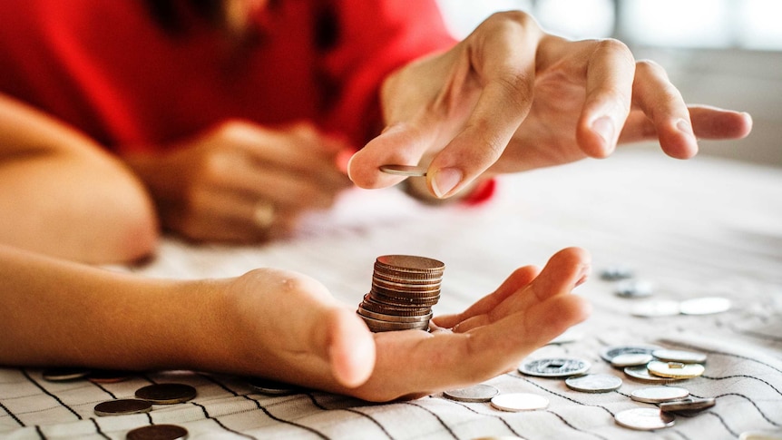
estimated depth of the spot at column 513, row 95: 38.3 cm.
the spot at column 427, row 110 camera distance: 40.7 cm.
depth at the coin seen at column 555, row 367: 41.1 cm.
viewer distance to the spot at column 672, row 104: 36.8 cm.
